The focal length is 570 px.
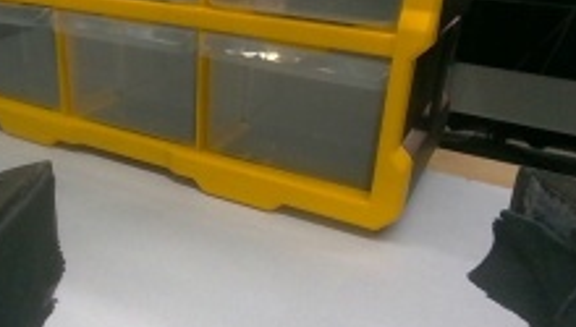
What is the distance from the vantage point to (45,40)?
40.2 cm

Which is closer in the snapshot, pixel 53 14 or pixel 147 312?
pixel 147 312

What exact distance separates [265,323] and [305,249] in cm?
6.9

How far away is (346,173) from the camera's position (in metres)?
0.35

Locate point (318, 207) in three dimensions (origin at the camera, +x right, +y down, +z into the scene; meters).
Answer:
(0.017, 0.027, 0.346)

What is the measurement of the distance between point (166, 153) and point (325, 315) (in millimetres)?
165

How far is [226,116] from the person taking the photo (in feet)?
1.20

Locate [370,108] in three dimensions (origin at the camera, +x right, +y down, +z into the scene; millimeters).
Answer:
(45, -31, 324)

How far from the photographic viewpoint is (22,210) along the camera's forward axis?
0.257 feet

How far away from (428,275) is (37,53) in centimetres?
31.5

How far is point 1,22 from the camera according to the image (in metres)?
0.40

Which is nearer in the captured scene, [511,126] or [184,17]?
[184,17]

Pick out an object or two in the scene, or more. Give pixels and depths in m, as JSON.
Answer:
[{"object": "organizer", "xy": [420, 51], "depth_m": 0.294}]

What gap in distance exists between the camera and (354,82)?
0.31 metres

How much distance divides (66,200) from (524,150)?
174.8 cm

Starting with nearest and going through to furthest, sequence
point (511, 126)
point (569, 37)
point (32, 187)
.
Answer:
point (32, 187), point (569, 37), point (511, 126)

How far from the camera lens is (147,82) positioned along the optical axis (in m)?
0.38

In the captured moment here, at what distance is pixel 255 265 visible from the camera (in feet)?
1.02
